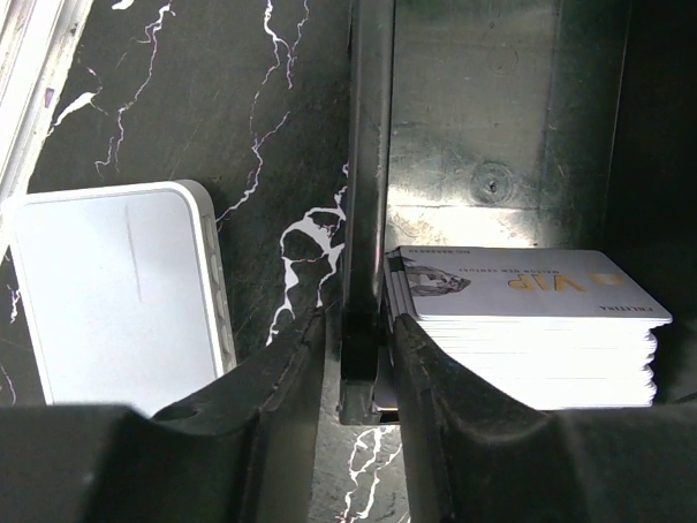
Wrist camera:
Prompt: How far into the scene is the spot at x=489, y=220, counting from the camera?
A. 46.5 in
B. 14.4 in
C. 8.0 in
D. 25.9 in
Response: C.

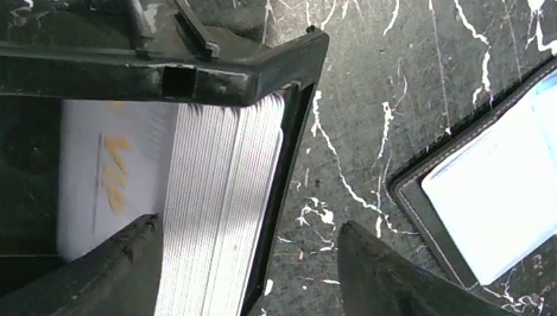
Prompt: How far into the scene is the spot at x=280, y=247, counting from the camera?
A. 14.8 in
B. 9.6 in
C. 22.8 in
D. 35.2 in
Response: B.

